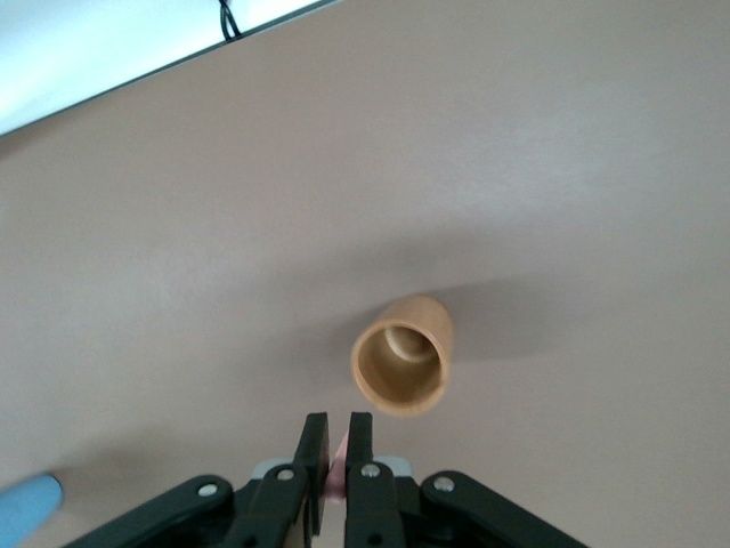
**Question:** Please report the distance between the lens and the spot at (x=57, y=178). I need it in metres.
**Answer:** 0.567 meters

**Question:** Please report the distance between the lens and the brown cup located at (x=402, y=368). I need it in metres.
**Answer:** 0.469 meters

**Question:** Please report the distance between the lens and the spot at (x=275, y=201). I need it in metres.
**Answer:** 0.509 meters

**Question:** Please report the distance between the lens and the spot at (x=57, y=496). I need it in metres.
**Answer:** 0.623 meters

